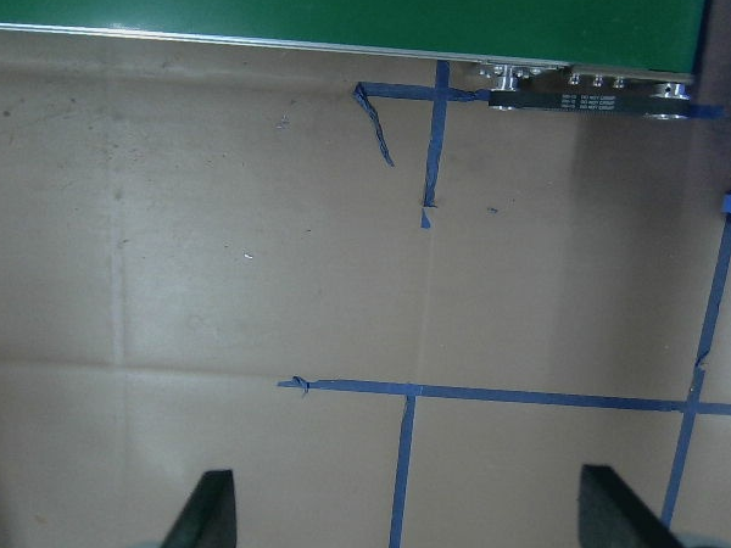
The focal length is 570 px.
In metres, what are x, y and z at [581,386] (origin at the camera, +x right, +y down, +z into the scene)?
(0.183, 0.096, 0.481)

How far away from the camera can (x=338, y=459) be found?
496 mm

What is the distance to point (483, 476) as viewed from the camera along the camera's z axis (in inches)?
19.66

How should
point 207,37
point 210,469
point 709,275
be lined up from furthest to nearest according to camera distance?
1. point 210,469
2. point 709,275
3. point 207,37

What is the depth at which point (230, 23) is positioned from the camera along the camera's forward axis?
34.9cm

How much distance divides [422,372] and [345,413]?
7.5 cm

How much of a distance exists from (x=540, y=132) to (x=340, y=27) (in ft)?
0.581

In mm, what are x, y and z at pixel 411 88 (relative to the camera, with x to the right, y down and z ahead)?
(34, -140, 428)

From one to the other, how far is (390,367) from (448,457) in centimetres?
9.8

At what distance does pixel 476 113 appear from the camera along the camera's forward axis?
1.417 feet

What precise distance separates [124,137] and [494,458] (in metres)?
0.404

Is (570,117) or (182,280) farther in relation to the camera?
(182,280)

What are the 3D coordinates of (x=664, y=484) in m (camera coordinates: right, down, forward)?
(0.265, 0.186, 0.502)

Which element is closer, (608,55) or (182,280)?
(608,55)

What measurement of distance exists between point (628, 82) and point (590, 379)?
243 mm

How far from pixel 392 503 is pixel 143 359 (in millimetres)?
252

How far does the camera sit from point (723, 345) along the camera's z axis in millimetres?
473

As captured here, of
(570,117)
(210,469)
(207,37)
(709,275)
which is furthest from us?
(210,469)

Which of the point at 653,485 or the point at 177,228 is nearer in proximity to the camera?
the point at 177,228

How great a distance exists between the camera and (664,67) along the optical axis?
1.161ft

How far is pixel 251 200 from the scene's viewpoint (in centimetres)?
44.6

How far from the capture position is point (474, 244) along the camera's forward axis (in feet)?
1.490

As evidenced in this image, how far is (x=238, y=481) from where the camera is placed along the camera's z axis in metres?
0.501
